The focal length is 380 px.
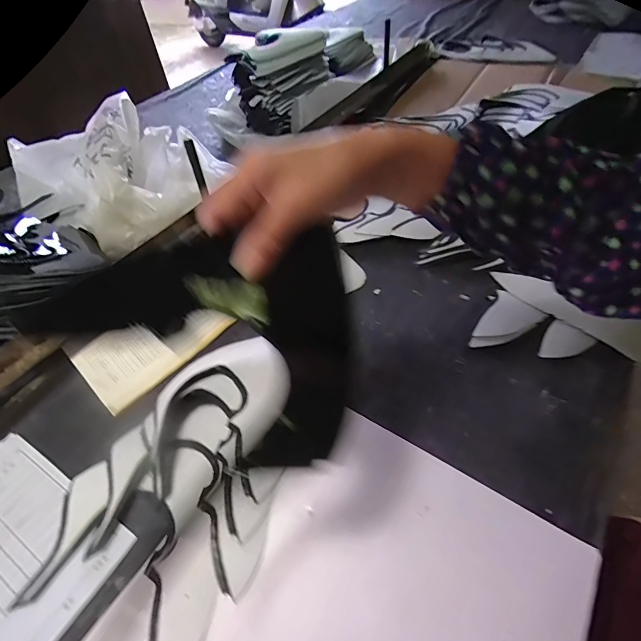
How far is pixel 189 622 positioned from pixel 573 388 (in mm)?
428

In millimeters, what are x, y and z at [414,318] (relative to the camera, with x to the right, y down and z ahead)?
(119, -3, 481)

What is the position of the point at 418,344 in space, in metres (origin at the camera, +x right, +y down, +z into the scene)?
(0.119, 0.029, 0.455)

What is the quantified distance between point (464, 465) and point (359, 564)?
0.434 feet

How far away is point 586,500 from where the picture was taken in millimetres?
337

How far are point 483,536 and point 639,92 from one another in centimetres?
69.4

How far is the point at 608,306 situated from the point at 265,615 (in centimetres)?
37.0

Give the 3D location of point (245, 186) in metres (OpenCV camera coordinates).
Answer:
(-0.047, -0.084, 0.236)

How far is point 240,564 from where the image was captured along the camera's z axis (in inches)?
12.74

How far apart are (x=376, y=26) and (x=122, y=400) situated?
1.837m

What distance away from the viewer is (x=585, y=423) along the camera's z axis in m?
0.383

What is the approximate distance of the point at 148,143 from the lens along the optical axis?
0.652 meters

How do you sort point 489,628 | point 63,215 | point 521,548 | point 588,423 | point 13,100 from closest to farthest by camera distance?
point 489,628 < point 521,548 < point 588,423 < point 63,215 < point 13,100

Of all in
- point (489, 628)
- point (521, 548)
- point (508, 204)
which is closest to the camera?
point (508, 204)

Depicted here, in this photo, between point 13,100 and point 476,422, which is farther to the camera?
point 13,100

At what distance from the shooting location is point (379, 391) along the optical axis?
1.348 ft

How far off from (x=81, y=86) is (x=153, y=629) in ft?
7.587

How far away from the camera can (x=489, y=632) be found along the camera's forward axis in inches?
11.33

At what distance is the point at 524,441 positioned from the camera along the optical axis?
37.6 cm

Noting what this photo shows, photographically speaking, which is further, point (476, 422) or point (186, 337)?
point (476, 422)

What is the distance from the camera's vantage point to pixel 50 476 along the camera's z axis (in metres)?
0.392

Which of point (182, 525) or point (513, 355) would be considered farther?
point (513, 355)

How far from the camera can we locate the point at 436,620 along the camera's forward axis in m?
0.295
